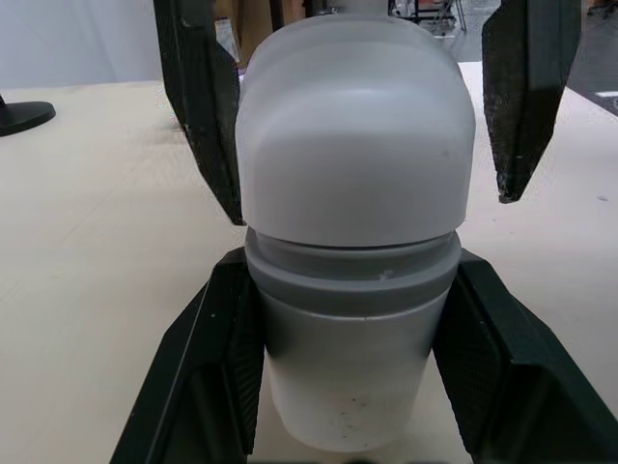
Estimate the distance that separates the soap case at pixel column 351, row 319 and point column 399, row 335.
1.1 centimeters
Quick check: how far is point column 337, row 443 from the lid at pixel column 351, row 127?
7.4 centimeters
What is the depth separation between the soap case at pixel column 351, row 319 and point column 141, row 187, the farther of the two?
23.0 centimeters
